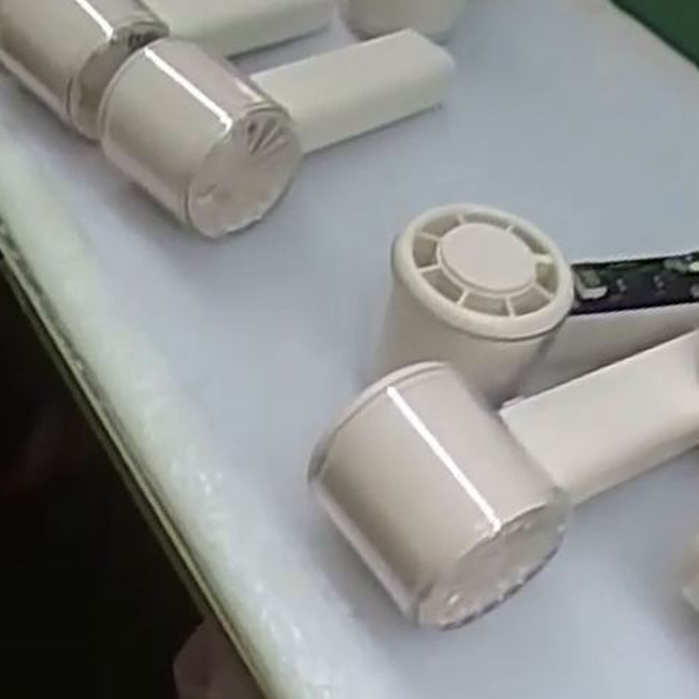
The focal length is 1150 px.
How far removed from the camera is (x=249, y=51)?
1.698ft

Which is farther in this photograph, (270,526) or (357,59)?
(357,59)

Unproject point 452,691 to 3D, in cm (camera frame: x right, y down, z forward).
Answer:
(2.9, 9.5, 32.3)

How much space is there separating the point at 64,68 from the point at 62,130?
2.5cm

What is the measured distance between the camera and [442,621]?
332mm

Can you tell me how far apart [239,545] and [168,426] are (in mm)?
54

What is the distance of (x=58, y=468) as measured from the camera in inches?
47.11

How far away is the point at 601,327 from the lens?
1.248ft

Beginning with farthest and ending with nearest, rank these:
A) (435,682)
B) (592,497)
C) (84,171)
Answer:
1. (84,171)
2. (592,497)
3. (435,682)

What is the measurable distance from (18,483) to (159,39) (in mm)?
866

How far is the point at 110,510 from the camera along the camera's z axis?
1.24 m

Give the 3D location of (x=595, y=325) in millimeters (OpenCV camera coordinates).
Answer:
(80, -8, 379)

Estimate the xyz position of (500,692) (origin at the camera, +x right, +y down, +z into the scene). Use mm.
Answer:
(42, 95, 320)

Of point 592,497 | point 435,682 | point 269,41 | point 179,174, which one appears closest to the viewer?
point 435,682

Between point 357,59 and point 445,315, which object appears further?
point 357,59

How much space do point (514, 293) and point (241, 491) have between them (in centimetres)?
10.5

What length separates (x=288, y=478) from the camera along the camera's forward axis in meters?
0.36

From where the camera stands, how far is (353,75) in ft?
1.57

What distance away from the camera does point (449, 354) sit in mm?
348

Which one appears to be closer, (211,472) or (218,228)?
(211,472)

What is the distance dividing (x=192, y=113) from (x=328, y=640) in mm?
192

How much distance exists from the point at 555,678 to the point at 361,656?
5.5 cm

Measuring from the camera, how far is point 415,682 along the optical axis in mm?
325
